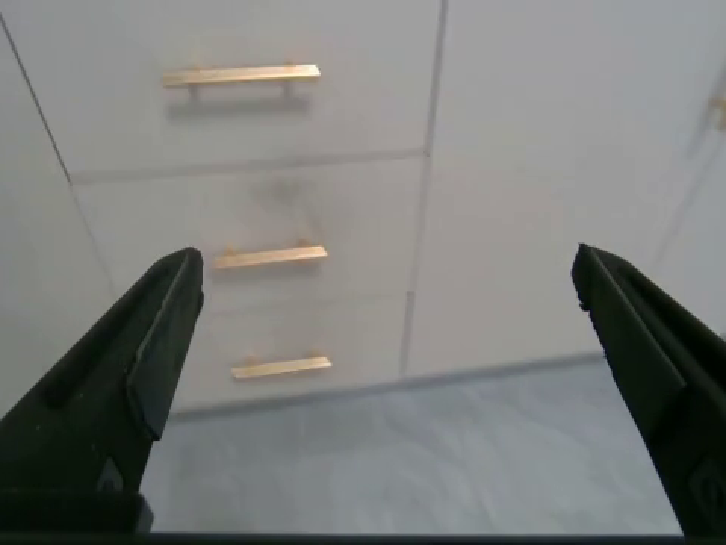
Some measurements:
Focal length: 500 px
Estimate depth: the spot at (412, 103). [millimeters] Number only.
540
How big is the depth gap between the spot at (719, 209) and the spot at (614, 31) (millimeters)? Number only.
239
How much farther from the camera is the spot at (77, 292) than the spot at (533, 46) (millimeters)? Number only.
100
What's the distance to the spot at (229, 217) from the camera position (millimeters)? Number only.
588
